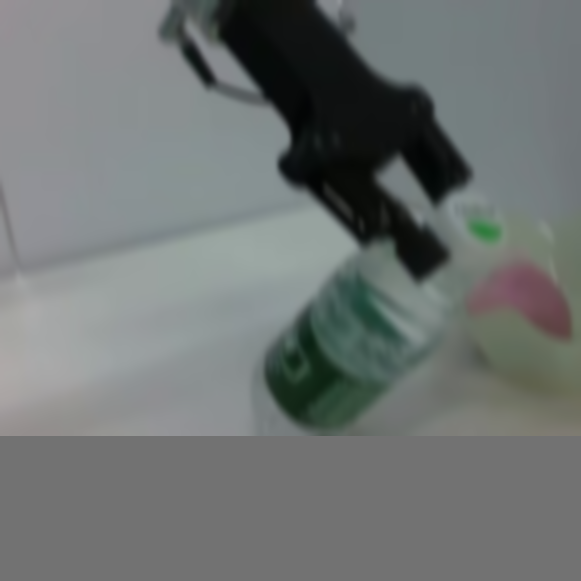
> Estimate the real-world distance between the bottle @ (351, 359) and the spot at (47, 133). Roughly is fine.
around 55 centimetres
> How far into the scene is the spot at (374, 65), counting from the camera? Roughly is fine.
around 90 centimetres
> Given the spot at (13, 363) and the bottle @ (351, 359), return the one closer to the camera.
the bottle @ (351, 359)
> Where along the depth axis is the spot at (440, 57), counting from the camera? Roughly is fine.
around 77 centimetres
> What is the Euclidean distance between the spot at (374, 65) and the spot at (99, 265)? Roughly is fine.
around 37 centimetres
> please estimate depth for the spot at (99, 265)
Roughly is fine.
around 84 centimetres
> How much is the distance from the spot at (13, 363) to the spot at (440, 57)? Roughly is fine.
around 47 centimetres
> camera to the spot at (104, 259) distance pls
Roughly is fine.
around 85 centimetres
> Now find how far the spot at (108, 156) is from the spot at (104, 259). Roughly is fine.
around 11 centimetres
